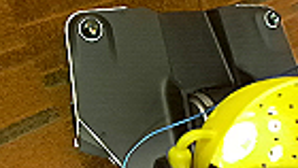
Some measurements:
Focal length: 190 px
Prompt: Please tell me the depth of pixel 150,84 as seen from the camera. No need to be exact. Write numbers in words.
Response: Forty-four centimetres.

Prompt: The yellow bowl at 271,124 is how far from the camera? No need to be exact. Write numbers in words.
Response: Fourteen centimetres.

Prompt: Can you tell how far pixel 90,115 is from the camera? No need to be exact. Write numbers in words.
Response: Thirty-nine centimetres.

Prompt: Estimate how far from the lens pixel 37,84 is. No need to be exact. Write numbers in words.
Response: Sixty-six centimetres.

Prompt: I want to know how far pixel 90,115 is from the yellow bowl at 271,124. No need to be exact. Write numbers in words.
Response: Thirty-three centimetres.

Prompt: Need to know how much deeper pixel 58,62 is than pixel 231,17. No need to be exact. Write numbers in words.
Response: Eleven centimetres.

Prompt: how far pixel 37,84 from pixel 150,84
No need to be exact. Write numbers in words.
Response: Forty-four centimetres.

